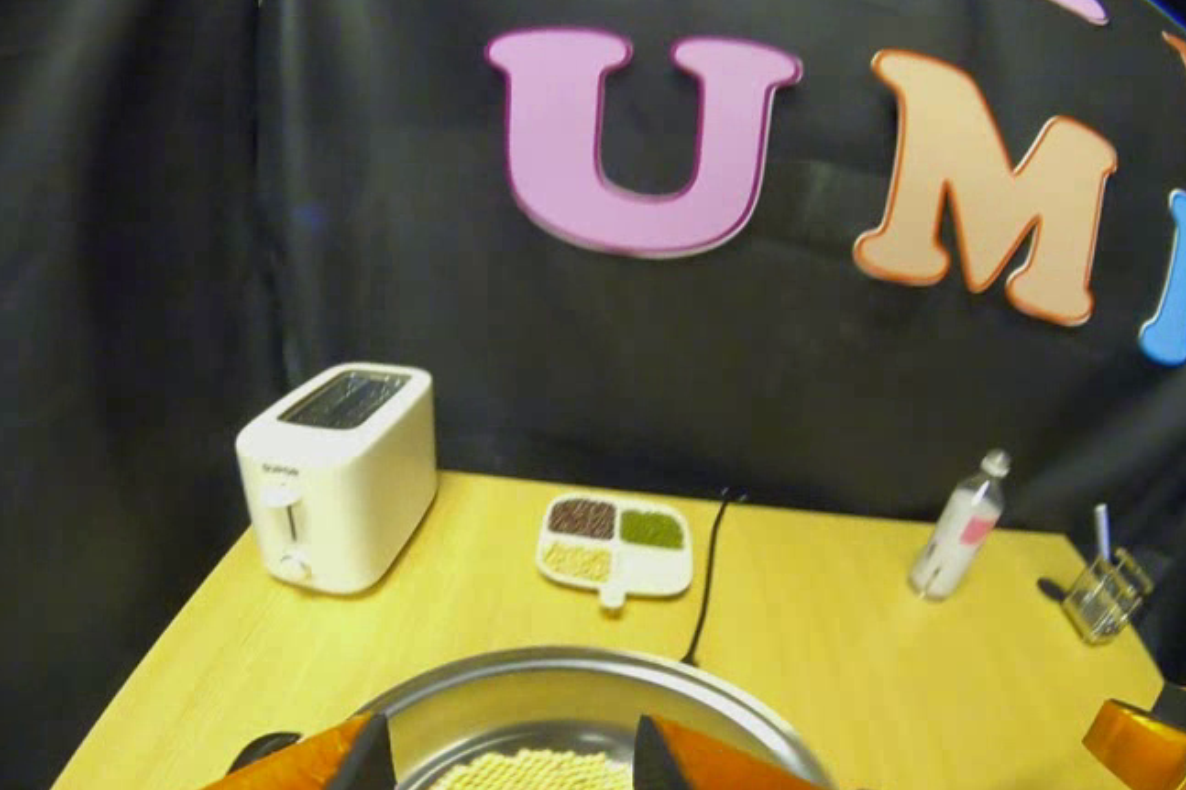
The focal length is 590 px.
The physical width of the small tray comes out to 0.16 meters.
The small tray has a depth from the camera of 0.58 meters.
